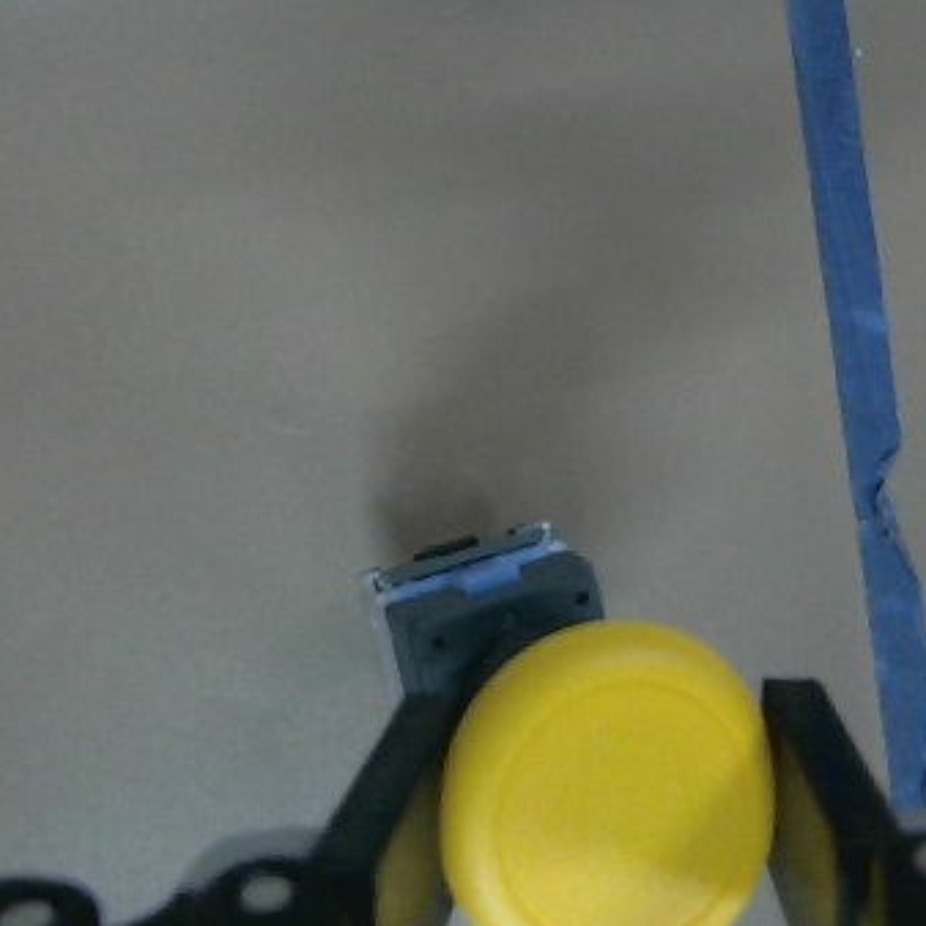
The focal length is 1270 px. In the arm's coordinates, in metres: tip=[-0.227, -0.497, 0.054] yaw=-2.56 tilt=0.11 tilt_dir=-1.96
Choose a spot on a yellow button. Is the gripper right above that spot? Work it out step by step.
Yellow button: at (606, 798)
Where the gripper would land: (600, 762)
Gap right in the picture ≈ -0.002 m
Gap up in the picture ≈ 0.004 m
Picture right, in the arm's axes = (cos(yaw), sin(yaw)) = (cos(-2.56), sin(-2.56)) = (-0.836, -0.549)
Picture up, in the arm's axes = (-sin(yaw), cos(yaw)) = (0.549, -0.836)
Move = gap right × picture right + gap up × picture up = -0.002 × (-0.836, -0.549) + 0.004 × (0.549, -0.836) = (0.004, -0.002) m
New position = tip + move = (-0.227, -0.497) + (0.004, -0.002) = (-0.223, -0.499) m
Distance to move = √(0.004² + (-0.002)²) = 0.004 m
Lined up (within 0.02 m)? 0.004 < 0.02, so yes
